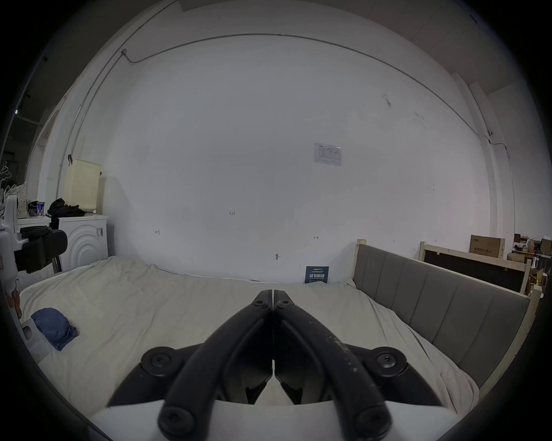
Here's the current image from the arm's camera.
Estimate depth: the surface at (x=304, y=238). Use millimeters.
1161mm
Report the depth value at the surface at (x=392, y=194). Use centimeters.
118.6cm
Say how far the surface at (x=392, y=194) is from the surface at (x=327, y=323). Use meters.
1.201m
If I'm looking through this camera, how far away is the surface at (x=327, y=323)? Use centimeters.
59.6cm
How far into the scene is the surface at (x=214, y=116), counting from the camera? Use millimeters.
1103mm
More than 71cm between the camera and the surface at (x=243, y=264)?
yes
